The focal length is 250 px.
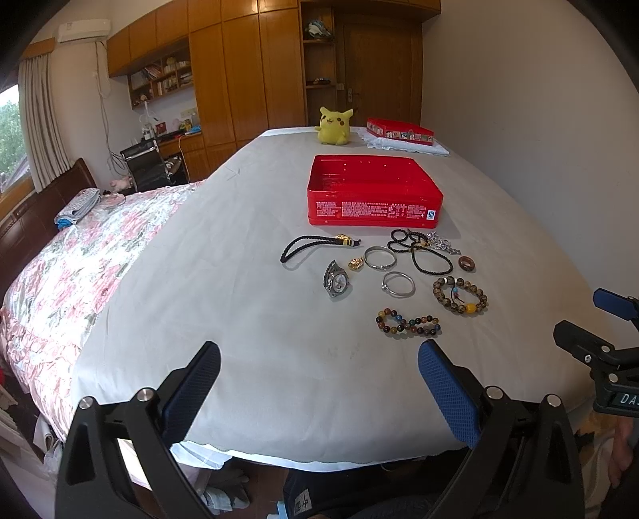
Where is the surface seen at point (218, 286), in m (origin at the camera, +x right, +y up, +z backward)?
(-0.147, -0.022, -0.334)

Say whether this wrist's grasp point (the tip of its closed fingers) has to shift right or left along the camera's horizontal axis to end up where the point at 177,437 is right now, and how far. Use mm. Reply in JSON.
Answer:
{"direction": "left", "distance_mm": 50}

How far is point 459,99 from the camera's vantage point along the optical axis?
141.8 cm

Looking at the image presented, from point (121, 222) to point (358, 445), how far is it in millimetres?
1851

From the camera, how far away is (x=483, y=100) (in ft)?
3.639

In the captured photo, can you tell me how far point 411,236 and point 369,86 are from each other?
276.1 centimetres

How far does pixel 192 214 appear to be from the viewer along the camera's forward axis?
0.513 m

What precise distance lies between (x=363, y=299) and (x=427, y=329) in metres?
0.090

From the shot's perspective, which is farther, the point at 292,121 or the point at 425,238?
the point at 292,121

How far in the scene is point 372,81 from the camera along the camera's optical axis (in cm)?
214.2

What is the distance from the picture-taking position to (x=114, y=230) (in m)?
1.197

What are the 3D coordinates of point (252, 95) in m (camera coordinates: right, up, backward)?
(-0.646, 1.679, -1.831)

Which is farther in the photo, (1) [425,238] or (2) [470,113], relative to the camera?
(2) [470,113]

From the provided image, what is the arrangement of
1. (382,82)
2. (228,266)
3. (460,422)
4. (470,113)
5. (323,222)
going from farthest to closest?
1. (382,82)
2. (470,113)
3. (323,222)
4. (228,266)
5. (460,422)

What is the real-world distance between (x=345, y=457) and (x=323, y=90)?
8.988 ft

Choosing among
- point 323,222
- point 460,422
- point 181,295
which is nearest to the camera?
point 460,422

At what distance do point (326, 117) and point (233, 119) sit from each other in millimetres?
1750

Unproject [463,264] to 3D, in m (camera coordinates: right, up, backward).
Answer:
(0.226, 0.012, -0.342)

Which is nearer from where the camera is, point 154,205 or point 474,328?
point 474,328

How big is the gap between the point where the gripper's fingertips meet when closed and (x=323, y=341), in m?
0.142

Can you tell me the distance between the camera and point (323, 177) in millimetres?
592

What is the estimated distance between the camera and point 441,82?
162.1cm

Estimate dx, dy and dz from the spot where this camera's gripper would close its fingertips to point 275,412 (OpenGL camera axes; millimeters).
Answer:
(-43, -103, -78)

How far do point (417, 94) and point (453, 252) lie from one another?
9.534ft

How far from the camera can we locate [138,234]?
111.9 centimetres

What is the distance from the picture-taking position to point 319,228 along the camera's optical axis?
0.431 m

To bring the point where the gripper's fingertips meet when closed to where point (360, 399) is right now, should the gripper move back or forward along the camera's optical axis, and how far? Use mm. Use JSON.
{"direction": "forward", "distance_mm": 85}
